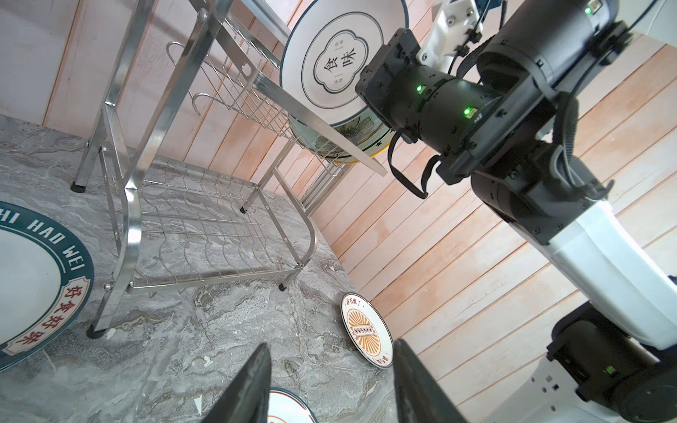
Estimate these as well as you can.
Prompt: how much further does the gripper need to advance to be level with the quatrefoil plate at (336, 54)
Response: around 34.3 cm

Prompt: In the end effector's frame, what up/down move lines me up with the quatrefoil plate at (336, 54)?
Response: up: 12.8 cm

